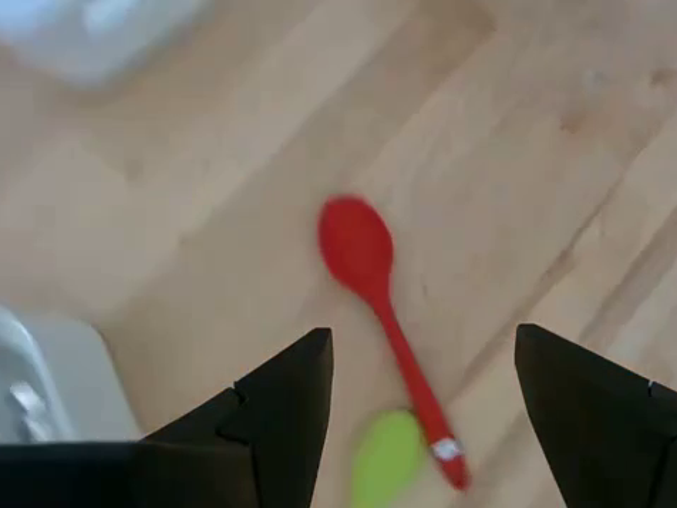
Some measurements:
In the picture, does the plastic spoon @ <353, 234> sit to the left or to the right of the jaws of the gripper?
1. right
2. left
2.
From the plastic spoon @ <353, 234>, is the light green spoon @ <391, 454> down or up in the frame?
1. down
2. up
1.
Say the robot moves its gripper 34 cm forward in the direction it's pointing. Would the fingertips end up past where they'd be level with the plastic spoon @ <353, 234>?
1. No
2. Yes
2.
